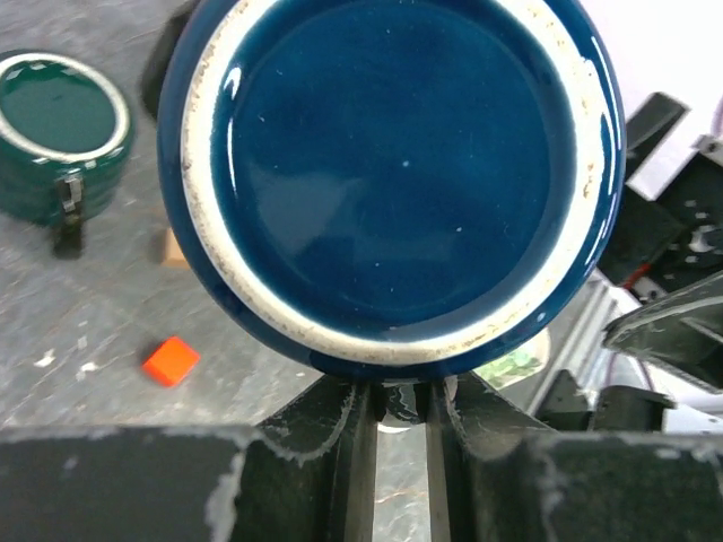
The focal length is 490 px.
[request] Looking at this photo, what's the depth of the spot at pixel x=43, y=195? [centimeters]
[reply] Around 31.8 centimeters.
[request] Tell me by how much the spot at pixel x=594, y=289 is farther from the camera than the spot at pixel x=55, y=66. [centimeters]
[reply] 43.8 centimeters more distance.
[request] camera to the spot at pixel x=670, y=258 distance pls
[centimeters]
[reply] 25.6 centimeters or so.
[request] What's the length of the vector from the spot at pixel x=55, y=66 to the spot at pixel x=670, y=258? [centimeters]
[reply] Close to 37.6 centimeters.
[request] what is distance of the spot at pixel x=322, y=234 to the camera
[centimeters]
[reply] I'd estimate 9.0 centimeters.
